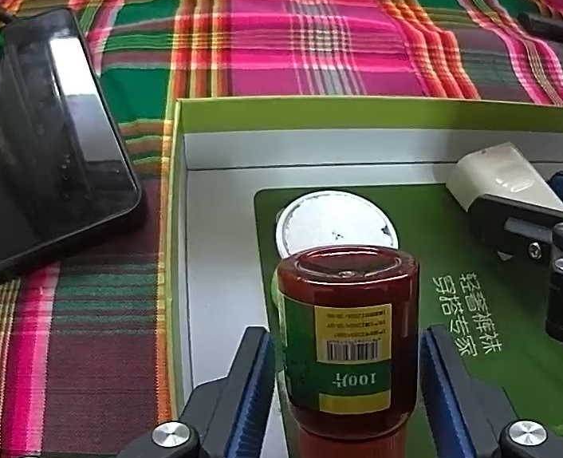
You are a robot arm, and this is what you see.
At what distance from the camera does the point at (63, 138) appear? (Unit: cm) 18.2 cm
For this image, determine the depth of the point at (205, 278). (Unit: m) 0.159 m
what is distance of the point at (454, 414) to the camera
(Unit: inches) 3.2 in
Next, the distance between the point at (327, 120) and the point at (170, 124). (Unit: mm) 70 mm
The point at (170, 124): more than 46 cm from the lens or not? no
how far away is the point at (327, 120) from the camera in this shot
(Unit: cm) 17.5 cm
